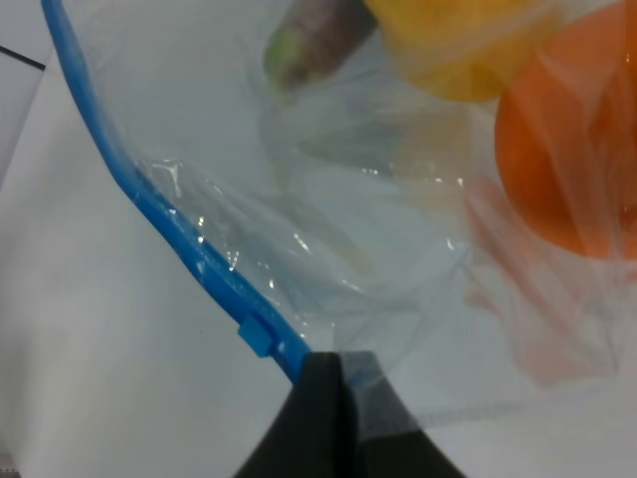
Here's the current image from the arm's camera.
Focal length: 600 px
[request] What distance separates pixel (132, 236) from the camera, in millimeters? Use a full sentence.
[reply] Along the camera's viewing axis, pixel (132, 236) is 458 millimeters out.
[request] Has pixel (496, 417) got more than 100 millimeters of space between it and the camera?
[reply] yes
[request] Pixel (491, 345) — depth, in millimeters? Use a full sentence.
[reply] The distance from the camera to pixel (491, 345) is 238 millimeters.
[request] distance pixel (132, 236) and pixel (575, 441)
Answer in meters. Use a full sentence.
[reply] A straight line from pixel (132, 236) to pixel (575, 441) would be 0.344 meters long.
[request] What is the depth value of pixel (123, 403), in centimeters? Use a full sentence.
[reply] The camera sees pixel (123, 403) at a depth of 41.4 centimeters.
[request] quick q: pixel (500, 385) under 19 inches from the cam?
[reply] yes
